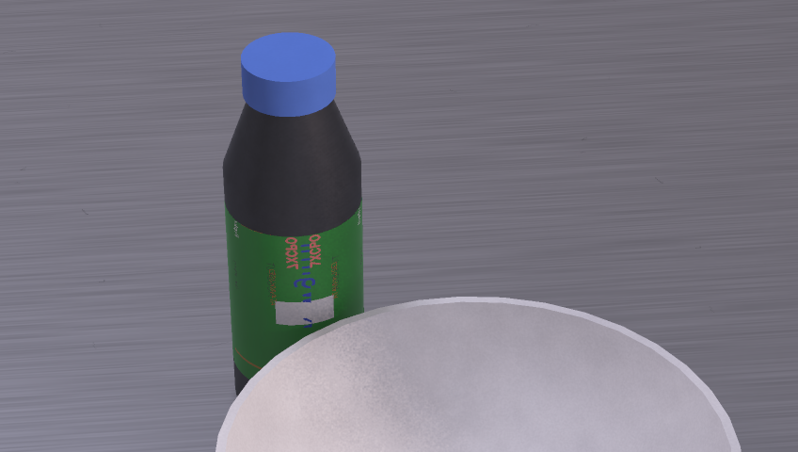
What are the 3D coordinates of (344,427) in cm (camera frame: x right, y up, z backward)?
(-1.8, -6.6, -81.1)

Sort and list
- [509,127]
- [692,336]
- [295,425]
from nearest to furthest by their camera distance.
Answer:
[295,425] → [692,336] → [509,127]

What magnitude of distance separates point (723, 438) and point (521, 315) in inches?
3.48

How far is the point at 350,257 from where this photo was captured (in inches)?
31.96

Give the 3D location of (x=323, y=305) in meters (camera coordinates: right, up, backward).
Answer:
(-0.025, -0.026, -0.813)

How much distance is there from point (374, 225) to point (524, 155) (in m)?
0.075

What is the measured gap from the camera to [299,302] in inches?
31.89

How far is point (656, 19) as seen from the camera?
1.059 metres

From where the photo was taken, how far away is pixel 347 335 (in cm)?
81.3

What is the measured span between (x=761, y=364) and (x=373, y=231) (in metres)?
0.160

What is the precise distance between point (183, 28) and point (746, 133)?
9.68 inches

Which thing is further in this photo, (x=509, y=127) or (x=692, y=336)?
(x=509, y=127)

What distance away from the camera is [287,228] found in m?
0.793

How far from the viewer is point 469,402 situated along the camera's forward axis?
0.824 meters

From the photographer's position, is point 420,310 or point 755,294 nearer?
point 420,310

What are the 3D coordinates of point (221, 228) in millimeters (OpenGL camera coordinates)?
(-67, -1, -936)

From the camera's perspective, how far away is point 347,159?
795 mm

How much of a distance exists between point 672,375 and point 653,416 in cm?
1.5

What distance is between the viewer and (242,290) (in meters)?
0.817

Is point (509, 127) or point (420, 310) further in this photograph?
point (509, 127)

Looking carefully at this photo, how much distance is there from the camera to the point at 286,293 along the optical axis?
80.8 centimetres

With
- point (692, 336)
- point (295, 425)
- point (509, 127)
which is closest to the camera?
point (295, 425)
